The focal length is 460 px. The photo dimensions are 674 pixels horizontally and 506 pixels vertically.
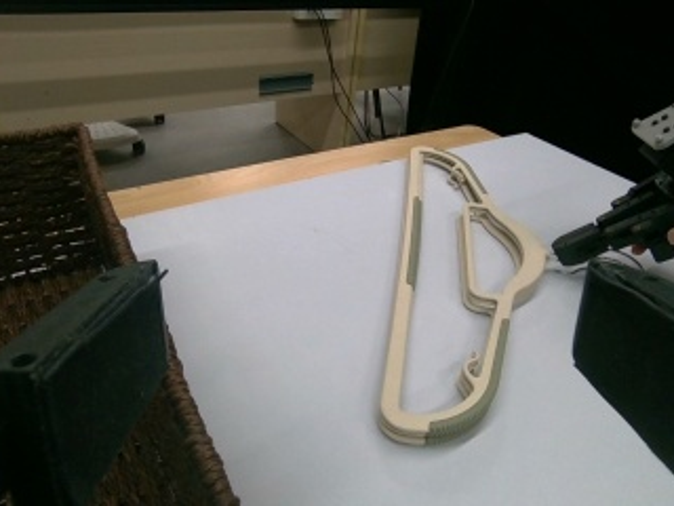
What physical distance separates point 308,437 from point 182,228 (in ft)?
0.809

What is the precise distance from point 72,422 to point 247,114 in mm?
2400

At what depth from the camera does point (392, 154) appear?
657mm

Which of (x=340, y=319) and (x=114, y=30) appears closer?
(x=340, y=319)

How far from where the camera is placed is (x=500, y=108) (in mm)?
1412

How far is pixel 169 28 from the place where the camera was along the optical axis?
4.293 feet

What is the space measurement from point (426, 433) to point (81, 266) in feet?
0.953

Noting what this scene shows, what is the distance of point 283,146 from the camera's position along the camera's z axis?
2037 millimetres

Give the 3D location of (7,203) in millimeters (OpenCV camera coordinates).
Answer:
(-233, -35, 314)

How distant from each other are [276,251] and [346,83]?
4.746 ft

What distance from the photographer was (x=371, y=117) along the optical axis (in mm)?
1999

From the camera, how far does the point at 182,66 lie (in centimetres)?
138.3

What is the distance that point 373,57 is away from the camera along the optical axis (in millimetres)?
1711

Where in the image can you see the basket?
[3,243]

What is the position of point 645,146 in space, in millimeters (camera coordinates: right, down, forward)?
(240, -83, 361)

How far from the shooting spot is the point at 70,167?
0.324m

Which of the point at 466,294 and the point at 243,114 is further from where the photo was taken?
the point at 243,114

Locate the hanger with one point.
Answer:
(449, 285)

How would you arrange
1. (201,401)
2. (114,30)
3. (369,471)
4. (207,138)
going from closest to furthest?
(369,471), (201,401), (114,30), (207,138)
